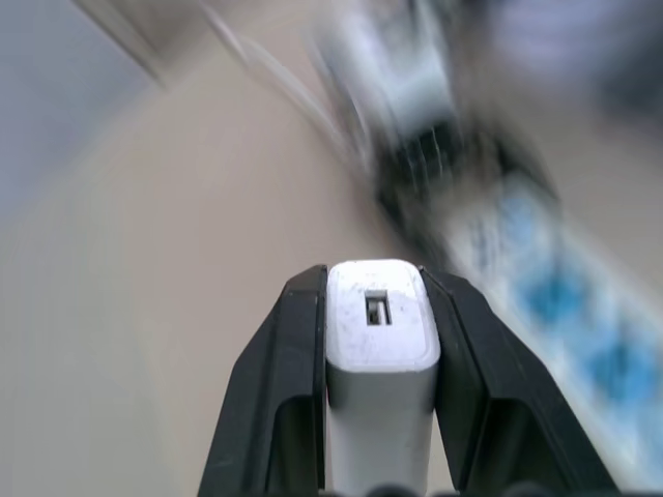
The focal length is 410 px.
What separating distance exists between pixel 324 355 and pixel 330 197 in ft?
0.922

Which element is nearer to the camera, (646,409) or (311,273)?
(311,273)

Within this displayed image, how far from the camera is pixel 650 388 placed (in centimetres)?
17.0

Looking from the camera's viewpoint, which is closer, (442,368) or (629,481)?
(442,368)

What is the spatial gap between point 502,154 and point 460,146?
0.027m

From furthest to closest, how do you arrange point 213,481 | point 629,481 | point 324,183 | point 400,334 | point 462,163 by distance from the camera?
point 324,183 > point 462,163 > point 629,481 > point 400,334 > point 213,481

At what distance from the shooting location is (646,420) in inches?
6.55

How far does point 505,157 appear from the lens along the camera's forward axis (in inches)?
10.03

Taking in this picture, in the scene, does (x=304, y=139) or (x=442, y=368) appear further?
(x=304, y=139)

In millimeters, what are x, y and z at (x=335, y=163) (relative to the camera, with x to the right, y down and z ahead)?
(3, -77, 359)

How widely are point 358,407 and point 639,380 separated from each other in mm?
160

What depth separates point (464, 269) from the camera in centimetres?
23.3

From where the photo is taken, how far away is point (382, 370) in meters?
0.074

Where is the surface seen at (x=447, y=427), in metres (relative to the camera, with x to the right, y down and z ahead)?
(0.022, 0.033, 0.076)

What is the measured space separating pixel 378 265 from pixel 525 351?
4.1 centimetres

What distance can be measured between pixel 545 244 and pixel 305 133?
0.825 feet

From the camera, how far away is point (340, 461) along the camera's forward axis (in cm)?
9.2

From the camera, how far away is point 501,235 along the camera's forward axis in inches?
9.13

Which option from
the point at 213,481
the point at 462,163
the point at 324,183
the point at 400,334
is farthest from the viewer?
the point at 324,183

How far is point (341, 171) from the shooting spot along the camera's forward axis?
0.351 metres

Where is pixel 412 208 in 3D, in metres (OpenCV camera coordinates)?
(0.053, -0.028, 0.268)

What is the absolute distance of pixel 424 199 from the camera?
26.7 centimetres

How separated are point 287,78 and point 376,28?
0.203 metres
